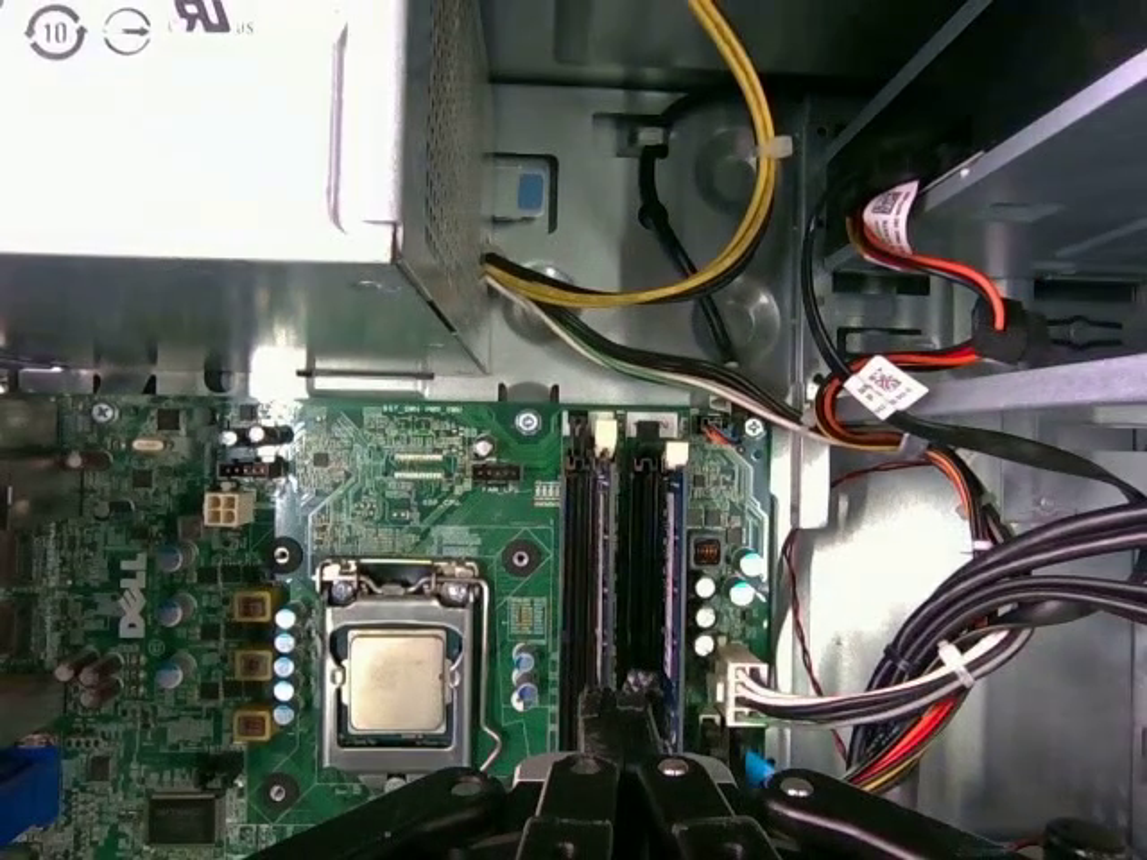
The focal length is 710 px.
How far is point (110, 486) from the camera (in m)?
0.222
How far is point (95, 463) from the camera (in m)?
0.220
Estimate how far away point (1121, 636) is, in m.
0.255
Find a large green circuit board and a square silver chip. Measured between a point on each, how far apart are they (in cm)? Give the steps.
Large green circuit board: at (380, 484), depth ≈ 22.6 cm
Square silver chip: at (396, 688), depth ≈ 21.9 cm
Offset in the image plane ≈ 6.3 cm
Depth offset = 22.6 - 21.9 = 0.7 cm
Straight-line distance = sqrt(offset in the image plane^2 + depth offset^2) = sqrt(6.3^2 + 0.7^2) = 6.3 cm
